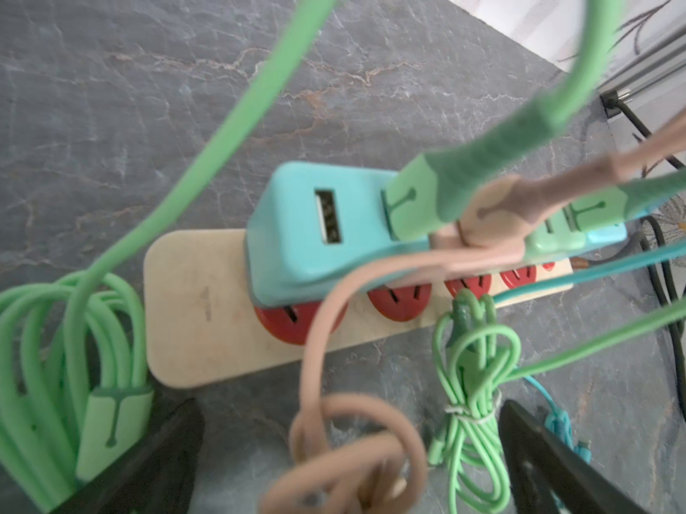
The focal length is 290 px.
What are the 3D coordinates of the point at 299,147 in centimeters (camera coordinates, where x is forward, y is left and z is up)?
(15.3, 2.2, 5.4)

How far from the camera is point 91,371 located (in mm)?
96

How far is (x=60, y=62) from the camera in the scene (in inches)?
4.40

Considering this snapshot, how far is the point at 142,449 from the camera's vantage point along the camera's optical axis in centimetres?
7.4

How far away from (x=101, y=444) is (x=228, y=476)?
0.047 m

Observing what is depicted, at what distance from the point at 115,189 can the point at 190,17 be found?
0.089 metres

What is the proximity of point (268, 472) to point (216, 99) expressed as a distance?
0.502 ft

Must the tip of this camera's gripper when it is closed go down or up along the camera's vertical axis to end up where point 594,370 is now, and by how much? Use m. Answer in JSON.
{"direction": "down", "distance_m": 0.042}

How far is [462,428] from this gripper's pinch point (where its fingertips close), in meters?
0.057

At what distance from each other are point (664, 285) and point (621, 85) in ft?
0.880

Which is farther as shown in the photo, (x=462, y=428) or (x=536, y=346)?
(x=536, y=346)

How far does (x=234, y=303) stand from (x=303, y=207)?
50 millimetres

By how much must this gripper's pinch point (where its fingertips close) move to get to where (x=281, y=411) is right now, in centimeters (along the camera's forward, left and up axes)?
(2.5, 2.9, -1.0)

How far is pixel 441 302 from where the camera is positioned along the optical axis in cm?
13.5

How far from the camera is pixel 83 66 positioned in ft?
0.377

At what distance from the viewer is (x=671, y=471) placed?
264 millimetres

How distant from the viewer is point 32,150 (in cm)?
10.3

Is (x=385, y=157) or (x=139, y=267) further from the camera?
(x=385, y=157)

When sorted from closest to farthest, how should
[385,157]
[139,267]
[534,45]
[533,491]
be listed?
[533,491], [139,267], [385,157], [534,45]

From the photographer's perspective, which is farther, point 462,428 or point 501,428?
point 462,428

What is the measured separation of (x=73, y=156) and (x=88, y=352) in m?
0.066

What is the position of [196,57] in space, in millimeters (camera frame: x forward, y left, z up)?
(137, 68, 88)

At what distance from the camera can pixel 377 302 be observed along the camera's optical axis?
116 mm

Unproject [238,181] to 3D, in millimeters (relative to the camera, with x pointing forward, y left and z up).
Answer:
(133, 48, 33)

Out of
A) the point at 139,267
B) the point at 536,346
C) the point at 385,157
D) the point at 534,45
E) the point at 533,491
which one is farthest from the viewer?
the point at 534,45

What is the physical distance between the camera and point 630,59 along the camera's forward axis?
15.12 inches

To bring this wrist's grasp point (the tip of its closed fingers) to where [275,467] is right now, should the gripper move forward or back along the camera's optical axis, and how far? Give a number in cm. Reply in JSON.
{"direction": "forward", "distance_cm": 2.0}
